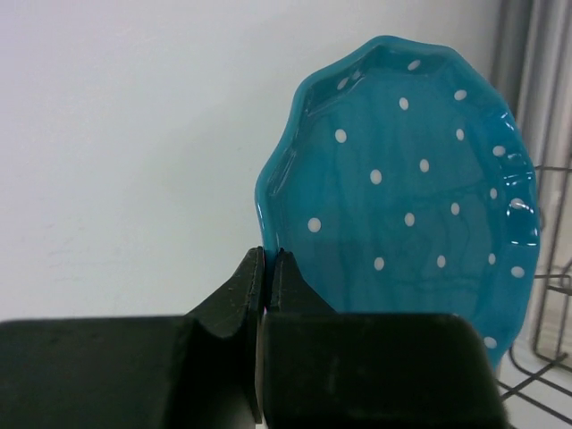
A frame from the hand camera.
Seen from the camera, the spot at (287,73) lies at a depth of 29 centimetres.
The camera's distance to the spot at (525,348) comes out to 32 centimetres.
The spot at (298,229) is at a depth of 17 centimetres.
From the lens, the spot at (147,236) is about 26 centimetres away.
Seen from the camera, the spot at (541,65) lies at a depth of 33 centimetres.
Relative to the camera, the spot at (222,21) sits at a depth of 26 centimetres.
The spot at (532,40) lies at roughly 33 centimetres from the camera.
The direct distance between the spot at (541,65) and the spot at (298,229) works out to 32 centimetres.
